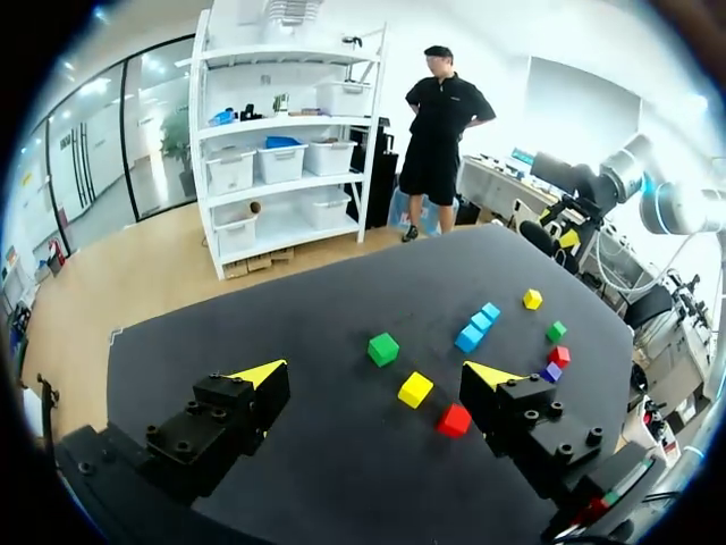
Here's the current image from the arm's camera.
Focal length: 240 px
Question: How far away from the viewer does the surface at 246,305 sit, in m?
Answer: It's about 0.354 m away.

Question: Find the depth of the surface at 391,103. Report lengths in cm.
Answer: Looks like 174.6 cm.

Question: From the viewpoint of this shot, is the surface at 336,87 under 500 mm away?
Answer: no

